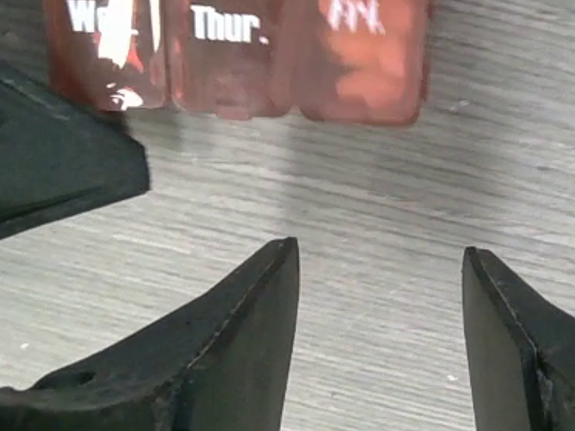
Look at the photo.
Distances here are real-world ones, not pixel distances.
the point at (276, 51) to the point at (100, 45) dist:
0.039 m.
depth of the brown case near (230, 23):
0.141 m.
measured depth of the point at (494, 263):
0.128 m.
